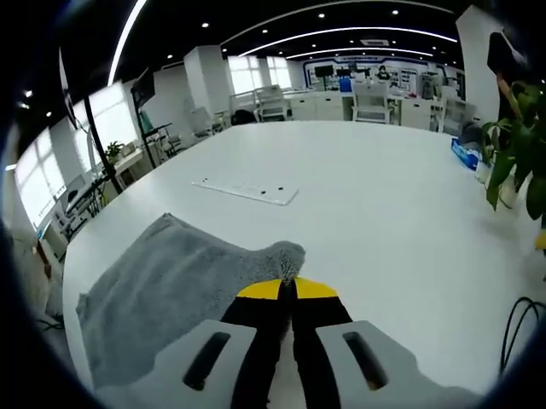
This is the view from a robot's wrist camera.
Tell me if the towel at (162, 294) is farther away than the flat white plate at (247, 190). -> no
Given pixel (248, 62) and pixel (259, 270), return the one closer to the camera. -> It looks like pixel (259, 270) is nearer.
Pixel (337, 70) vs pixel (198, 129), which is nearer the lens? -> Pixel (198, 129) is closer to the camera.
Does pixel (350, 83) lie farther from the camera than pixel (247, 78)? -> no
Estimate how far from the lens pixel (300, 128) is. -> Approximately 71 centimeters.
